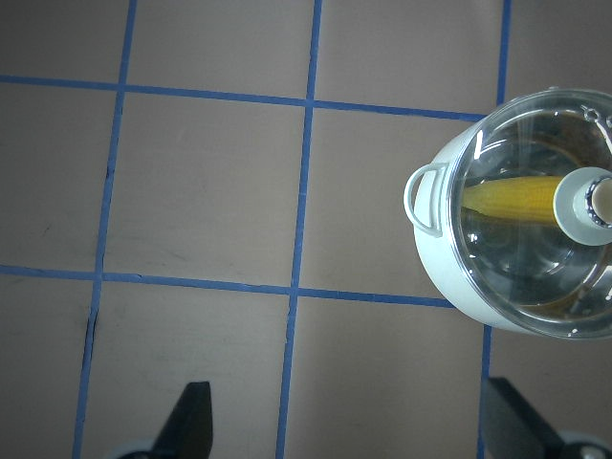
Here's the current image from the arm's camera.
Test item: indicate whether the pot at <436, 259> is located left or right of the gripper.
Right.
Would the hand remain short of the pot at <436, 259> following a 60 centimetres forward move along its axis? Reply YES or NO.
NO.
